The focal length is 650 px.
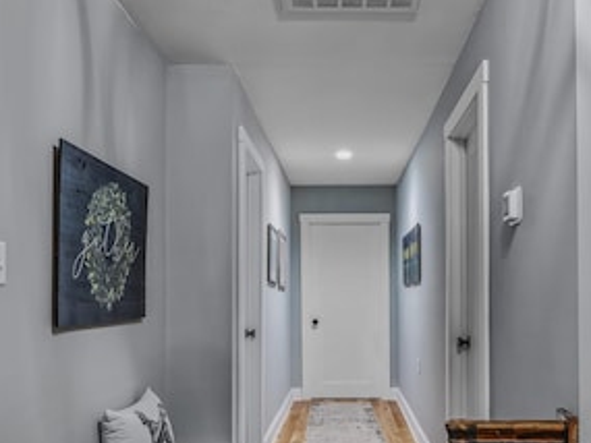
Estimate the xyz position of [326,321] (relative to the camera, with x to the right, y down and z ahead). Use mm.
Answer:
(361, 1140, 7176)

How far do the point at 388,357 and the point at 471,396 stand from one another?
157 inches

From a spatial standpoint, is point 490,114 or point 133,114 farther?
point 133,114

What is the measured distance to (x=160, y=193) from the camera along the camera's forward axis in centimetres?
338

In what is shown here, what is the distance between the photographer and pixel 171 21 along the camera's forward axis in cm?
305

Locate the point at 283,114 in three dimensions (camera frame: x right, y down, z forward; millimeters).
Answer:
(-70, -703, 4524)

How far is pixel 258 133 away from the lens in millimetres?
4667

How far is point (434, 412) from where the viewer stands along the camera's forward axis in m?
4.24

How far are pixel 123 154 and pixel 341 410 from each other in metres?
4.31

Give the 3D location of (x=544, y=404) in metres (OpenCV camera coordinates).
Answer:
(0.72, 0.53, 1.79)

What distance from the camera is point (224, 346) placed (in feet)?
10.9

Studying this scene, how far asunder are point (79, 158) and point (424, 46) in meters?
1.78

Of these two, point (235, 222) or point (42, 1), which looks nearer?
point (42, 1)

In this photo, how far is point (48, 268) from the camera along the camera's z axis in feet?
6.97

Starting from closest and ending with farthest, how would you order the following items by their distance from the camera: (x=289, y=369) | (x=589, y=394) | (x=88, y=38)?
(x=589, y=394) < (x=88, y=38) < (x=289, y=369)

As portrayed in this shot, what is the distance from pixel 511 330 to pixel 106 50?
1877 mm

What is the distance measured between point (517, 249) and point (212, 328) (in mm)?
1758

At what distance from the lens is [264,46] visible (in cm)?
332

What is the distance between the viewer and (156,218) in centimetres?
331

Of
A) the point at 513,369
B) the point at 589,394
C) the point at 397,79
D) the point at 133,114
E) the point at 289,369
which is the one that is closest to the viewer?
the point at 589,394

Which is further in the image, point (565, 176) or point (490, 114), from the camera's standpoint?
point (490, 114)

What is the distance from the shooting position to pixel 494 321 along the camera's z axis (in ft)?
7.86

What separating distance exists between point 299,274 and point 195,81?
12.8ft
